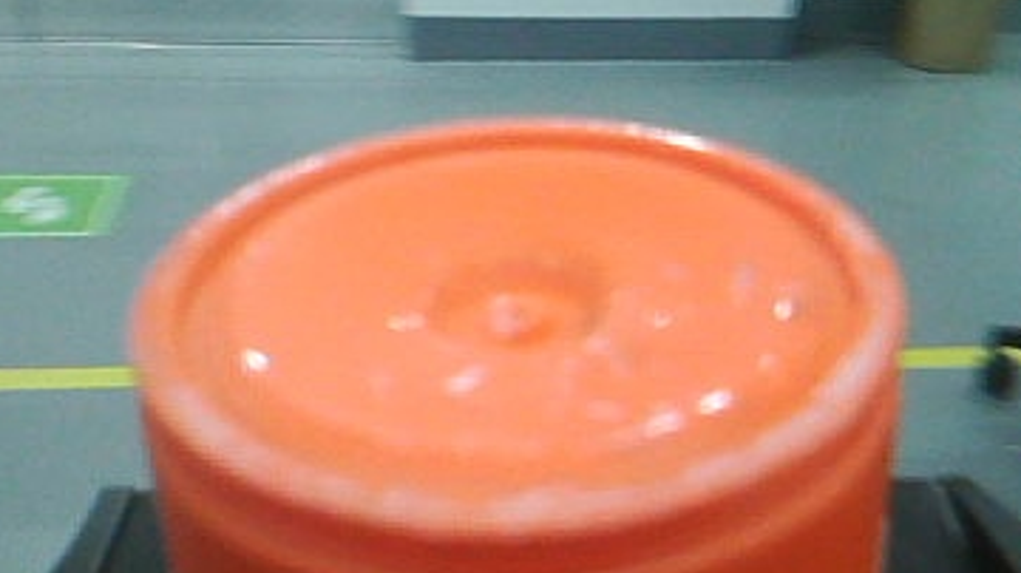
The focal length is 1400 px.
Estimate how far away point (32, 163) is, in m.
2.738
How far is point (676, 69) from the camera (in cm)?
337.1
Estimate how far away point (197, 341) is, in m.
0.078
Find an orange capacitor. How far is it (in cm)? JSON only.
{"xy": [520, 500], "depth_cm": 6.6}
